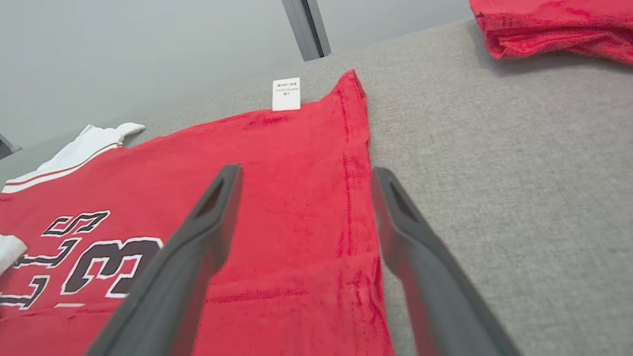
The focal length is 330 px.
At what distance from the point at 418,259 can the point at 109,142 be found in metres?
0.381

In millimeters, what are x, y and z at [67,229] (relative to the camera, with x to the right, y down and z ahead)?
(-211, 43, 272)

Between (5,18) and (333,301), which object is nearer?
(333,301)

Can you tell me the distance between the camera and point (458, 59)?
11.20 inches

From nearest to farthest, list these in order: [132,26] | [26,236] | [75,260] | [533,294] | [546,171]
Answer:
1. [533,294]
2. [546,171]
3. [75,260]
4. [26,236]
5. [132,26]

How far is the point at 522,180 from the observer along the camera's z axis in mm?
176

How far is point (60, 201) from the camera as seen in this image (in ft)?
1.000

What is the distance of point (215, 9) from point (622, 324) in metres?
0.730

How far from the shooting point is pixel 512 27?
0.750ft

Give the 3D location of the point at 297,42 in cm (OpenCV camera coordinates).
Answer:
(-4.0, -28.9, 68.0)

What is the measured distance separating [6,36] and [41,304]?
86.2 cm

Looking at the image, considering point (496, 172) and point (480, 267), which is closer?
point (480, 267)

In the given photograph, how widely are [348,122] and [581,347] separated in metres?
0.177

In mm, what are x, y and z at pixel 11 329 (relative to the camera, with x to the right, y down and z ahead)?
(-197, 98, 205)

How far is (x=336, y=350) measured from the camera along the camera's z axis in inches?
5.69

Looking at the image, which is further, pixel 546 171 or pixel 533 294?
pixel 546 171

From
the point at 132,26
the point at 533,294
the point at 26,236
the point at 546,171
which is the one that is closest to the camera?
the point at 533,294

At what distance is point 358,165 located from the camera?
0.209m

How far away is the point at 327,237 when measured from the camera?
0.182 metres

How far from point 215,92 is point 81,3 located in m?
0.509

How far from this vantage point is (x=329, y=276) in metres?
0.158

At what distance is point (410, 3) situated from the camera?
2.003 feet

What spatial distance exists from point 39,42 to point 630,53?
1.038 m
